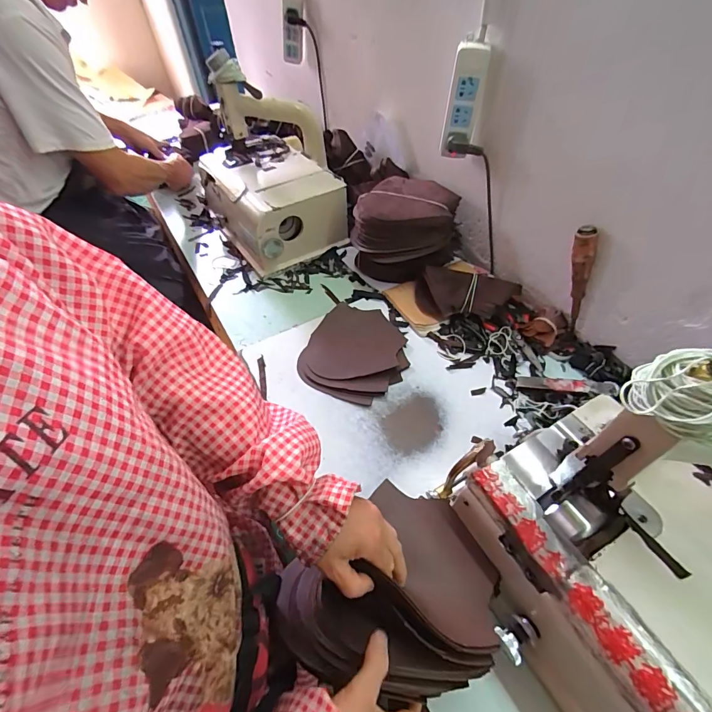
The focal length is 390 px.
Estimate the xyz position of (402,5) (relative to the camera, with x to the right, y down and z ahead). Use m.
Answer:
(0.110, -0.825, 0.917)

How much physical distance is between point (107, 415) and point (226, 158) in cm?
84.7

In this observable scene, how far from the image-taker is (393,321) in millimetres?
760

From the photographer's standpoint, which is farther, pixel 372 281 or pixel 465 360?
pixel 372 281

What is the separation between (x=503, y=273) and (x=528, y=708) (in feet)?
2.24

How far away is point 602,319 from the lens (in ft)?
2.19

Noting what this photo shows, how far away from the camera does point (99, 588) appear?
222mm

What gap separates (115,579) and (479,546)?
36.4 cm

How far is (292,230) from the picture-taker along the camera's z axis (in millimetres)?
852

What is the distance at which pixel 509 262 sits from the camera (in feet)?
2.62

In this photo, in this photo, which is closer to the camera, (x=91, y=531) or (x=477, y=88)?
(x=91, y=531)

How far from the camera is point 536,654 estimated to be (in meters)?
0.41

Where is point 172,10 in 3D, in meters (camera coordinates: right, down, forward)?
(-0.969, -1.825, 2.060)

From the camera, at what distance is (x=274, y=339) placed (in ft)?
2.42

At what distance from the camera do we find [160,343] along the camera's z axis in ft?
1.11

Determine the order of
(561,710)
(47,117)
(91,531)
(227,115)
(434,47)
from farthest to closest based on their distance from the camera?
1. (434,47)
2. (227,115)
3. (47,117)
4. (561,710)
5. (91,531)

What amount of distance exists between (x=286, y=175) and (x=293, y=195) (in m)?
0.10

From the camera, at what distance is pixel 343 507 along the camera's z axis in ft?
1.15

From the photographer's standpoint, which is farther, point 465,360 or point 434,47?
point 434,47

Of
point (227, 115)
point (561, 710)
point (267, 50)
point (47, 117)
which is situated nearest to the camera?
point (561, 710)

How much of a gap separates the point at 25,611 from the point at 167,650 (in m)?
0.10

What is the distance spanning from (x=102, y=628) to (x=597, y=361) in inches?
28.50

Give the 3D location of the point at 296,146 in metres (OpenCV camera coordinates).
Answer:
(-0.149, -0.527, 0.980)
